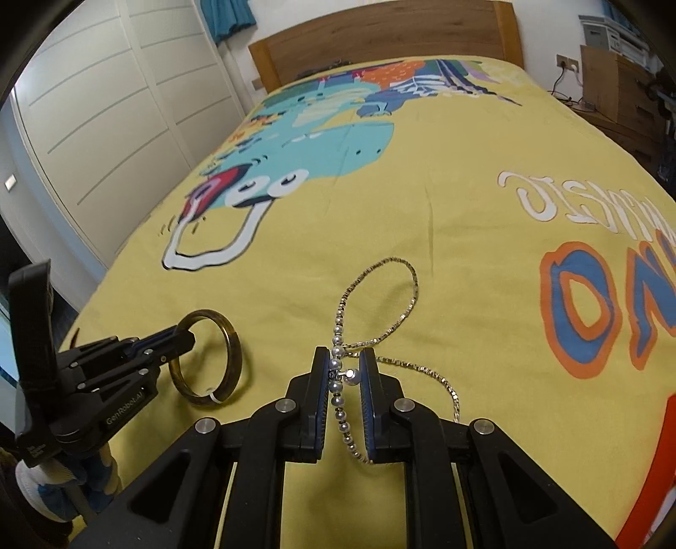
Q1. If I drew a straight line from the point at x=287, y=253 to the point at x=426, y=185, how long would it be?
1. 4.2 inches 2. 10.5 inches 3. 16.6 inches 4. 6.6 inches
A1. 4.

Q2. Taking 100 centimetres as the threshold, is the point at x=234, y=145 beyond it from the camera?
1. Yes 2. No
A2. 2.

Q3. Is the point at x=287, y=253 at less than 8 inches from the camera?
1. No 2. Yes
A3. 1.

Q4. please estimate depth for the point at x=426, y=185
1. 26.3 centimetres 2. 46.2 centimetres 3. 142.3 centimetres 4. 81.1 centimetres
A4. 1.

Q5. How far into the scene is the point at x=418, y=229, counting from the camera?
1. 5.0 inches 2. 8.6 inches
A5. 2.

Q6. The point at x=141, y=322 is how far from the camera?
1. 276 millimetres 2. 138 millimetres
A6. 1.

